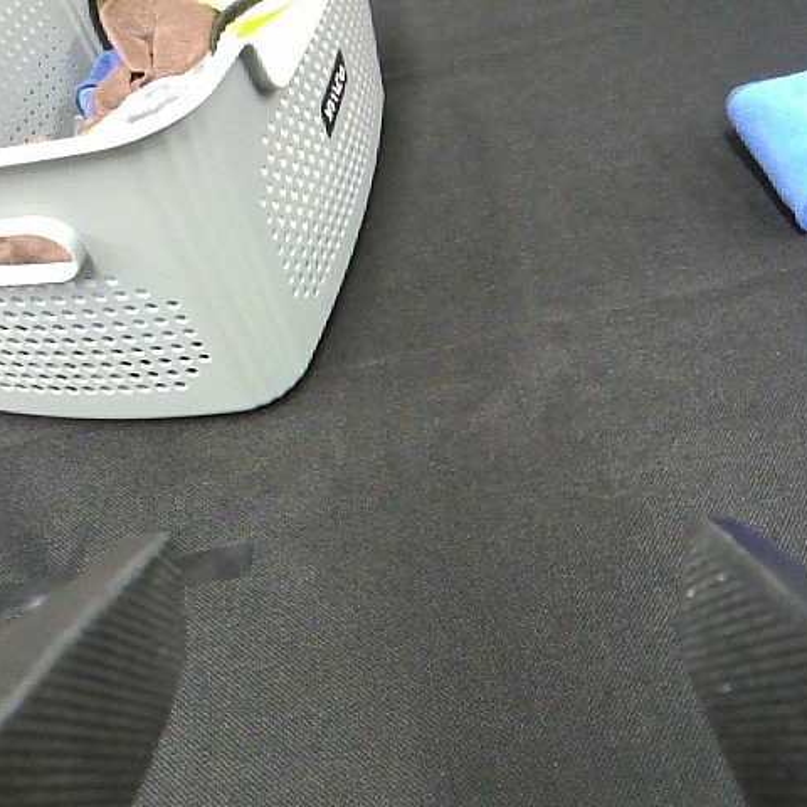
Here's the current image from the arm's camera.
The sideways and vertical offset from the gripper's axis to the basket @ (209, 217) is 3.4 inches left and 0.2 inches up.
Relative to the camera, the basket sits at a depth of 13.9 inches.
